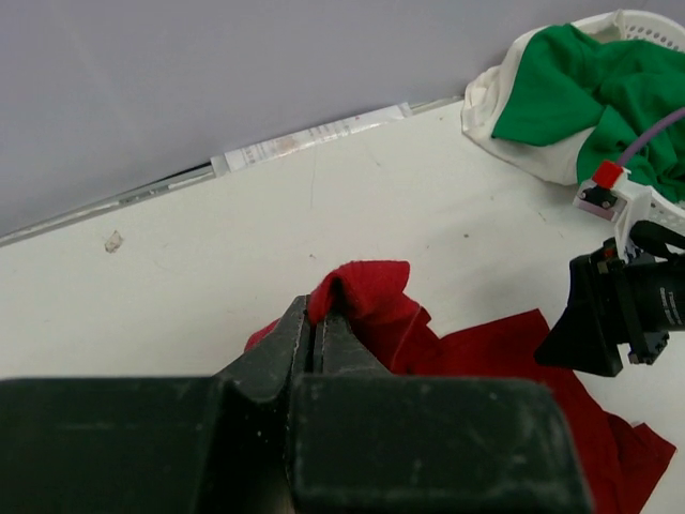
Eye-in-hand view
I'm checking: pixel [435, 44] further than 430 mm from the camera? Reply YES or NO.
YES.
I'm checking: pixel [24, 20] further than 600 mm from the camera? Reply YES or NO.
NO.
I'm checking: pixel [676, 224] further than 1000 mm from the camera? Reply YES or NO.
NO.
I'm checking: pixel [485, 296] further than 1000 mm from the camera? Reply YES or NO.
NO.
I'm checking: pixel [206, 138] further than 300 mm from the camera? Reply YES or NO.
YES.
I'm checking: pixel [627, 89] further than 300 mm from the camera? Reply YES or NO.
YES.
